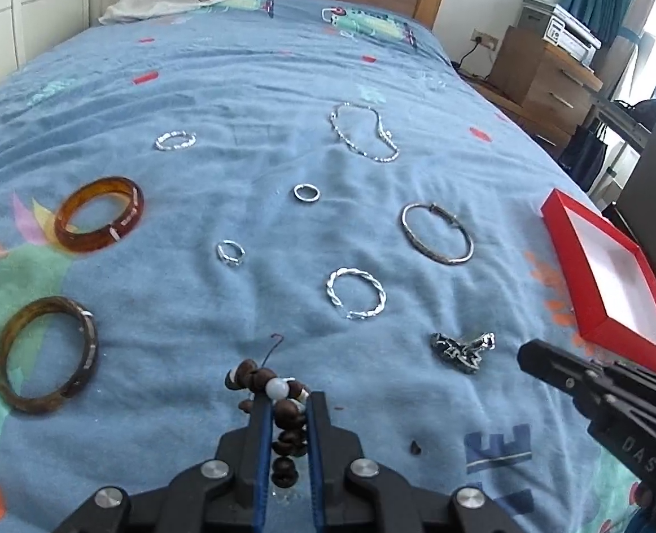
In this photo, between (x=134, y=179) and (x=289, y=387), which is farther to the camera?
(x=134, y=179)

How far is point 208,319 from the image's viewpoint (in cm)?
18.9

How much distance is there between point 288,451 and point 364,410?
0.257 feet

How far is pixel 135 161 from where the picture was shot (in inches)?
10.44

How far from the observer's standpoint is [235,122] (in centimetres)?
33.7

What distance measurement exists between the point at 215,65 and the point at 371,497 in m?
0.588

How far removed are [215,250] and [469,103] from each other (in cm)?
76.9

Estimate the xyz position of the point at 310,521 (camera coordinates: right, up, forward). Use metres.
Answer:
(-0.005, -0.115, 0.127)

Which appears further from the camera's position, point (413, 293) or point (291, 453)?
point (413, 293)

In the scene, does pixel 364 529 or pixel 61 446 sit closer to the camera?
pixel 364 529

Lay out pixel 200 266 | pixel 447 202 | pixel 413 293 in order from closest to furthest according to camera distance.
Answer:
pixel 200 266, pixel 413 293, pixel 447 202

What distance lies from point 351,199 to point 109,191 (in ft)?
0.655

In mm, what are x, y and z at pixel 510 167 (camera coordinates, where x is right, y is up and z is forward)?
(279, 157, 463)

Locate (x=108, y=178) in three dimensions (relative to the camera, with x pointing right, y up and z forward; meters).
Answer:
(-0.176, 0.079, 0.237)

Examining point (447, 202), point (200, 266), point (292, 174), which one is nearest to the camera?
point (200, 266)

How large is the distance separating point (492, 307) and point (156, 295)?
23.6cm

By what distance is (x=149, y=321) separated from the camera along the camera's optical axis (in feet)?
0.583

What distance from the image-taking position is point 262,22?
0.913 meters

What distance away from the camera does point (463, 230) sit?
30.1cm

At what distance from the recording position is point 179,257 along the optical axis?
212 mm

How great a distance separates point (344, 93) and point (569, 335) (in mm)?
433

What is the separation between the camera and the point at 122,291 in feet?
0.611

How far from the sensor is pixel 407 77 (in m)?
0.700
